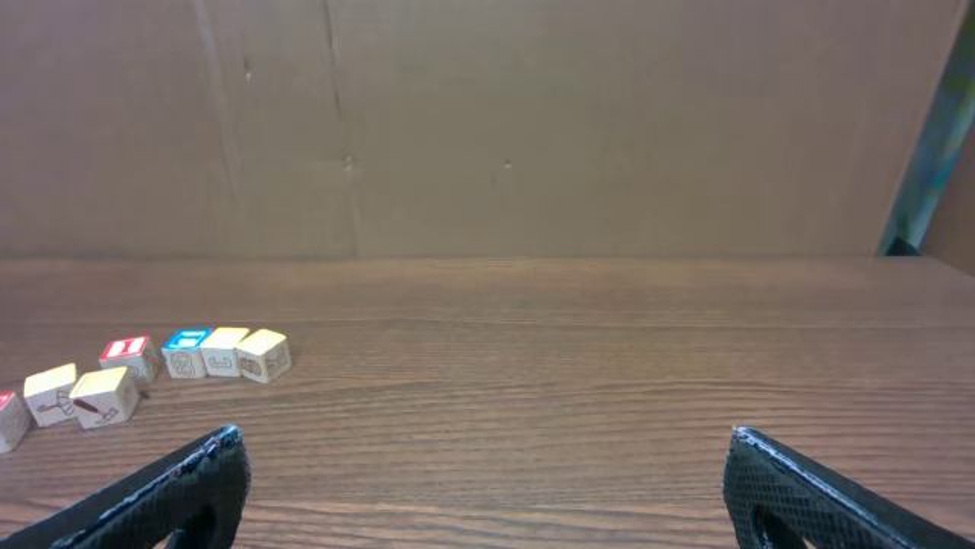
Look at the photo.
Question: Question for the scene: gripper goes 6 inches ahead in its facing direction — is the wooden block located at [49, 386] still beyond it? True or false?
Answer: True

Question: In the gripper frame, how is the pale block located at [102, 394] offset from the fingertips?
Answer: Left 11.0 inches, then down 6.2 inches, then forward 8.4 inches

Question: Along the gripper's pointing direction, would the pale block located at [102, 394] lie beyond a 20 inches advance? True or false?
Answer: False

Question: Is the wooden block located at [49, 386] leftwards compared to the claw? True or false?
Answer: True

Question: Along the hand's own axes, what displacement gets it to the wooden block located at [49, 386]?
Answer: Left 12.6 inches, then down 6.1 inches, then forward 8.6 inches

